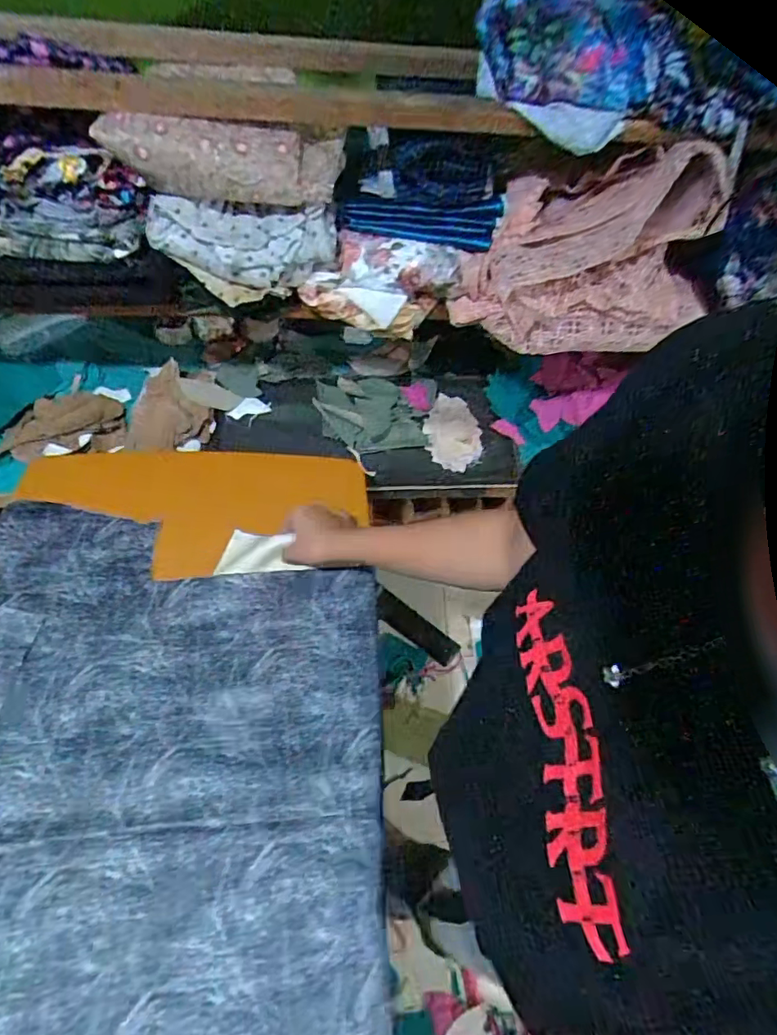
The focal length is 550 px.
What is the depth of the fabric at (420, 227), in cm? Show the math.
Endpoints: (337, 224), (498, 224)
True size ≈ 19.7 cm
Size in the image = 498 − 337 = 161 px
Depth = focal length × true size ÷ size in the image = 550 × 19.7 ÷ 161 = 67.3 cm
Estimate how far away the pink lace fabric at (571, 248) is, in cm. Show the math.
Endpoints: (445, 306), (704, 306)
True size ≈ 31.7 cm
Size in the image = 704 − 445 = 259 px
Depth = focal length × true size ÷ size in the image = 550 × 31.7 ÷ 259 = 67.3 cm
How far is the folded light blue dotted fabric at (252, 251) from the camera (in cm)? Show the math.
Endpoints: (146, 238), (336, 254)
True size ≈ 22.8 cm
Size in the image = √((336 − 146)² + (254 − 238)²) = 191 px
Depth = focal length × true size ÷ size in the image = 550 × 22.8 ÷ 191 = 65.7 cm
